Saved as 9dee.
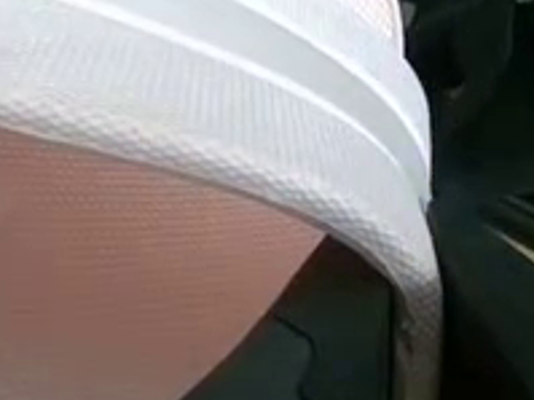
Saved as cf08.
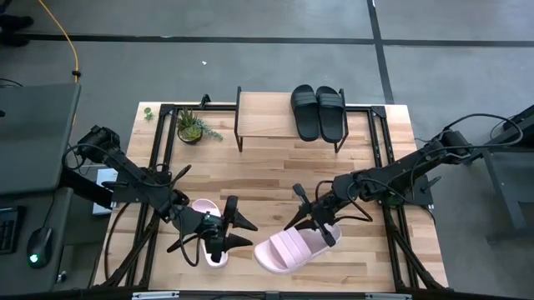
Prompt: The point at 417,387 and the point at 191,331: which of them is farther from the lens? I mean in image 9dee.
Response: point at 191,331

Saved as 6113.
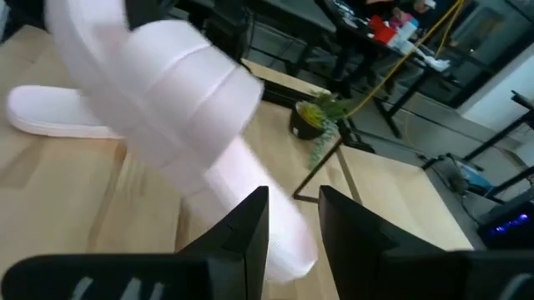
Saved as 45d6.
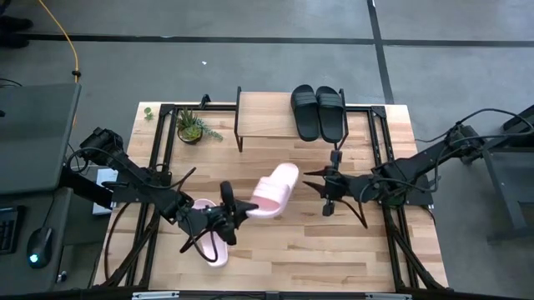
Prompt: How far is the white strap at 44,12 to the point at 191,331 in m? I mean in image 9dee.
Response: 0.059

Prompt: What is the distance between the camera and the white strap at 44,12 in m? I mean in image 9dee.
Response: 0.086

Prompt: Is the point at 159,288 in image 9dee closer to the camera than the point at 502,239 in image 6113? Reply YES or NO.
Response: YES

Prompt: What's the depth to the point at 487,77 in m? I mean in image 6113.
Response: 4.336

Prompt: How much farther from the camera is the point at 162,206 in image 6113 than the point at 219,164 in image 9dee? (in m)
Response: 0.301

